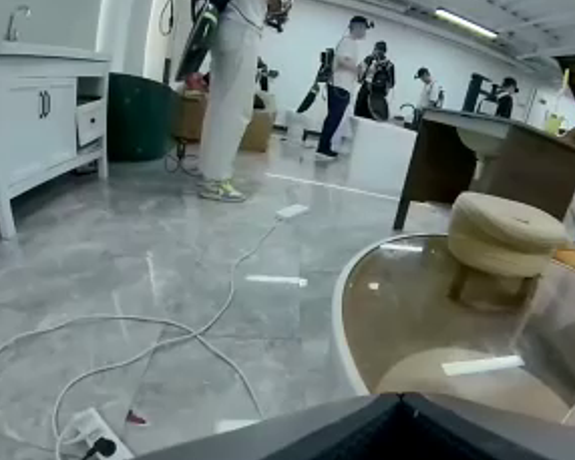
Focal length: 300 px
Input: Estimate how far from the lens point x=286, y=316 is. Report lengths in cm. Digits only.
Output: 96.4
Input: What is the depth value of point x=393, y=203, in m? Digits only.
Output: 2.283
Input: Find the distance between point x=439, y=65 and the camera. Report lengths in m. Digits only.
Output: 4.435
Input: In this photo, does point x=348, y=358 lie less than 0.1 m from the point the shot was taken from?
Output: no
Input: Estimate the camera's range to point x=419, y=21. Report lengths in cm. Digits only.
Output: 425.6
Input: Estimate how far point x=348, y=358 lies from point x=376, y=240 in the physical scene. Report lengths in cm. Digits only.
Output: 142.1
